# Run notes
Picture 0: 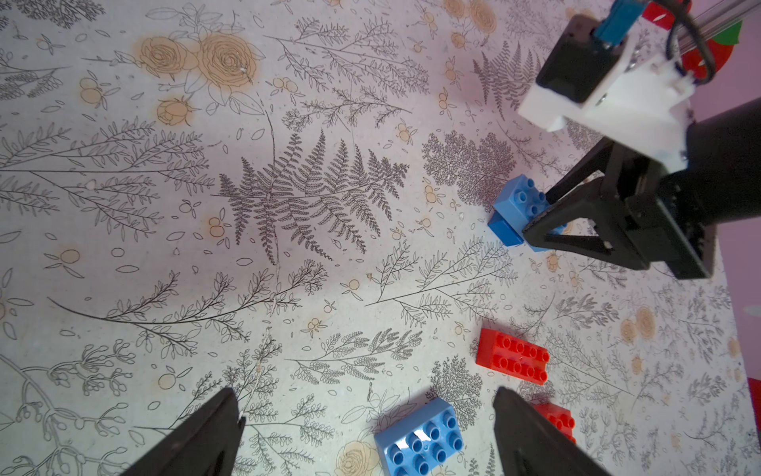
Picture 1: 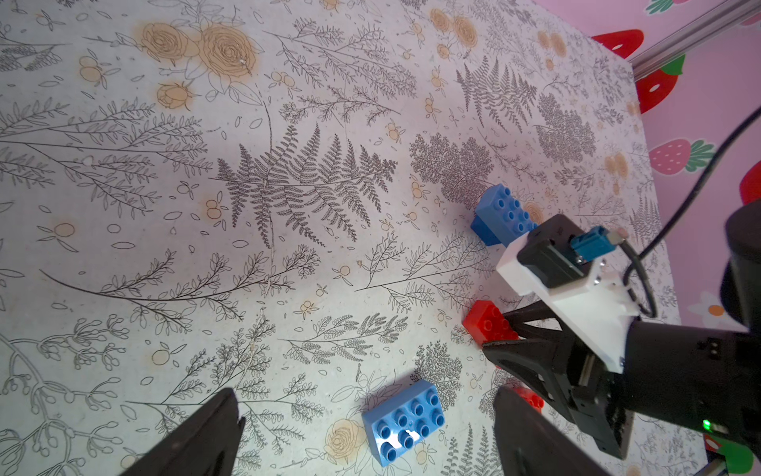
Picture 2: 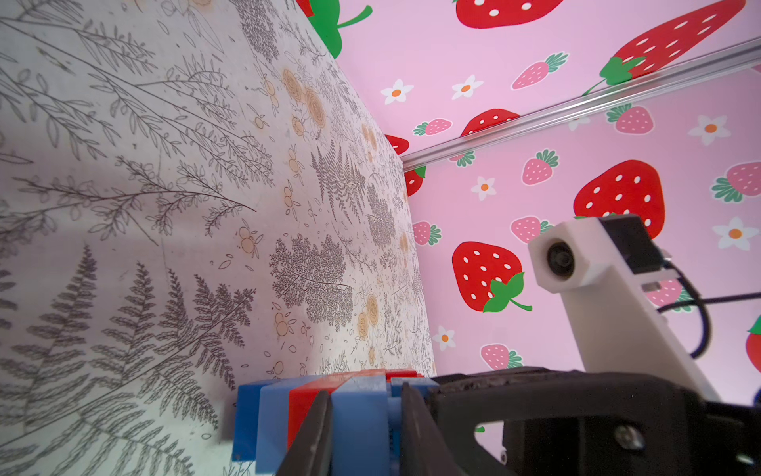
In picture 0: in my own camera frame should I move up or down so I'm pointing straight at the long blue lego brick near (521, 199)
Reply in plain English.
Shift up, then it points at the long blue lego brick near (521, 199).

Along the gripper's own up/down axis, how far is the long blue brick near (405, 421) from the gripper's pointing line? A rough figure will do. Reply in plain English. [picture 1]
That's 0.12 m down, gripper frame.

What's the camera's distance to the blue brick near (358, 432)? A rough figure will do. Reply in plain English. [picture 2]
It's 0.08 m away.

